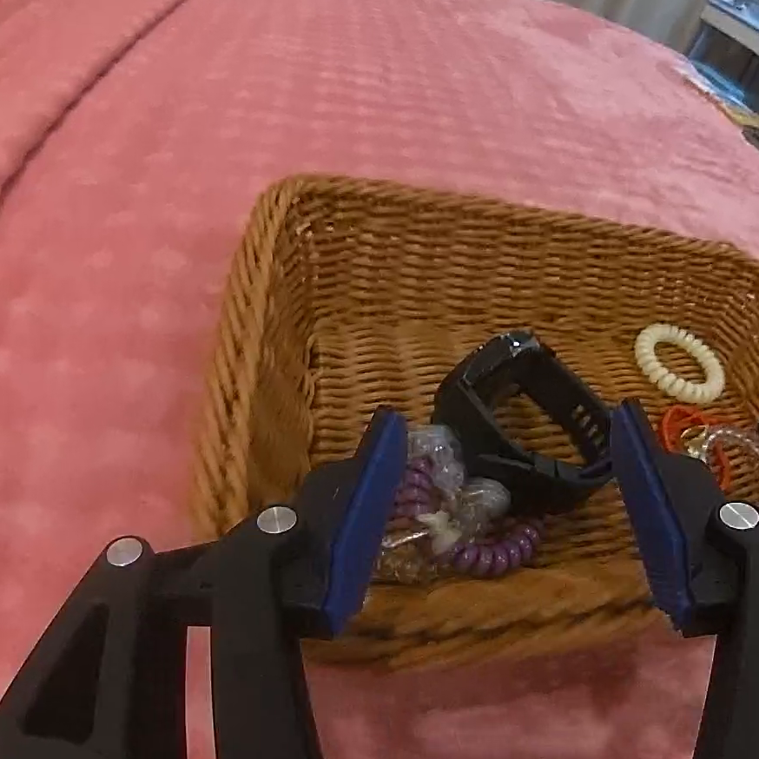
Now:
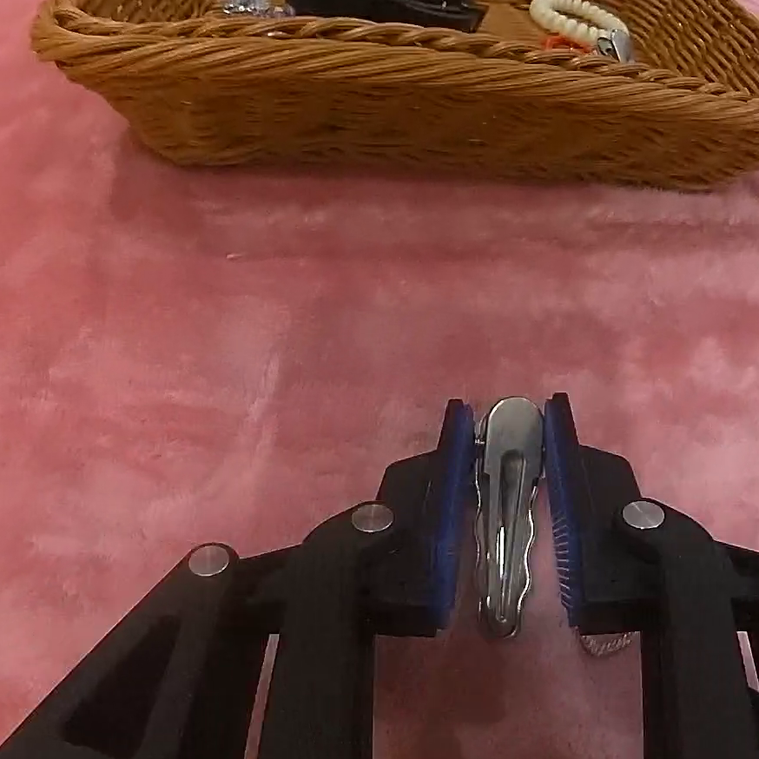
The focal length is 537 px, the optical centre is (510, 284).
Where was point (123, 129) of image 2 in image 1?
hidden
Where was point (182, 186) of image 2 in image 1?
hidden
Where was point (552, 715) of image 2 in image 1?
out of view
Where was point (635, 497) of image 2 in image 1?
on the gripper
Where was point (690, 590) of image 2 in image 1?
on the gripper
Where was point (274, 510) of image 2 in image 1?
out of view
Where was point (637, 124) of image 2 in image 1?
hidden
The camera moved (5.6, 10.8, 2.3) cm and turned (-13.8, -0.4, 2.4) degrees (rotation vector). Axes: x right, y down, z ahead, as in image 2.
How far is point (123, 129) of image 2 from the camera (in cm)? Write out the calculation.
Match in image 1: hidden, so can't triangulate
Estimated depth: about 14.4 cm
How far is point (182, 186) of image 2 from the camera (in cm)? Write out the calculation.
Match in image 1: hidden, so can't triangulate
Estimated depth: about 13.9 cm
